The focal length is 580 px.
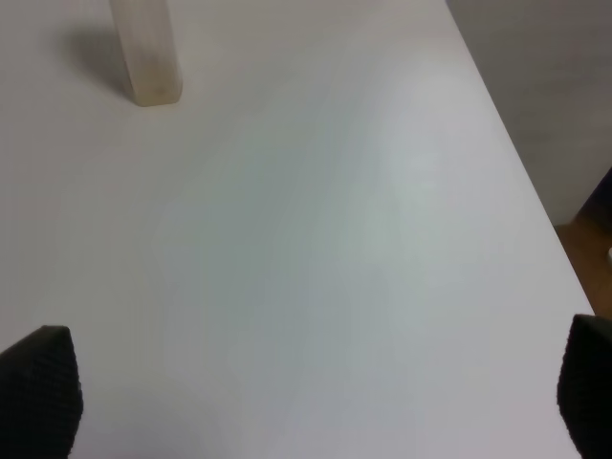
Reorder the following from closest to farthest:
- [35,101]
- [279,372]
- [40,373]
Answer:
[40,373], [279,372], [35,101]

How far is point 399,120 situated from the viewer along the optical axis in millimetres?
507

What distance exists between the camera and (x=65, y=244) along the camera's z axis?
15.59 inches

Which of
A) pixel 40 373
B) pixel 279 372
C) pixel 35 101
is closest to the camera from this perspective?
pixel 40 373

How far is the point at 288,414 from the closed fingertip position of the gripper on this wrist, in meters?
0.222

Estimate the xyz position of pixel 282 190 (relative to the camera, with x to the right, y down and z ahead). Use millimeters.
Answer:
(-20, -30, 444)

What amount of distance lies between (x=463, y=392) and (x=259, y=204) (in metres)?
0.193

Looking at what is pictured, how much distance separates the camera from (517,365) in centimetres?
36.0

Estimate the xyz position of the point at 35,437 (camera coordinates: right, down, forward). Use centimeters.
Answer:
(-4.7, 3.6, 10.2)

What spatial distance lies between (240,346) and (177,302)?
0.170ft

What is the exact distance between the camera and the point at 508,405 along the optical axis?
0.342 meters

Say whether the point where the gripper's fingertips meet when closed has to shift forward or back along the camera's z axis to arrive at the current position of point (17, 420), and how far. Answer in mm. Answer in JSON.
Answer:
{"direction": "back", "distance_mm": 25}

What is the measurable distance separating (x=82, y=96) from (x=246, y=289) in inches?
9.45

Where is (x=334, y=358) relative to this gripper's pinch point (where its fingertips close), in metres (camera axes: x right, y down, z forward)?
(0.013, 0.048, 0.234)

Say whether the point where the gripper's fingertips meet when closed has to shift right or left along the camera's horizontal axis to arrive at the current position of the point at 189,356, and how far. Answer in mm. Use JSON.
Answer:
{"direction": "left", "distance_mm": 73}

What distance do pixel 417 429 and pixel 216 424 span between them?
112 millimetres

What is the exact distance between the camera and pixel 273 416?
1.076 ft

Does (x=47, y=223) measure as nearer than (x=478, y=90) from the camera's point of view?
Yes

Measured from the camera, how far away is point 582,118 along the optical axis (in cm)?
109.5

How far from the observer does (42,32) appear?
1.787 feet

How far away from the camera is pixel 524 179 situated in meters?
0.470

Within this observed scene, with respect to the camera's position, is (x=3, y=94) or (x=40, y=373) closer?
(x=40, y=373)

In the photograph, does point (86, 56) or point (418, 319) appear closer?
point (418, 319)

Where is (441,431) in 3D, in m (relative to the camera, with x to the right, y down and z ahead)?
(0.075, 0.113, 0.329)

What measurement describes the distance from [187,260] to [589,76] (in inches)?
34.87

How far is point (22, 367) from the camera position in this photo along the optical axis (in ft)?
0.320

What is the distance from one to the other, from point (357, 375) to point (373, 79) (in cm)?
30.0
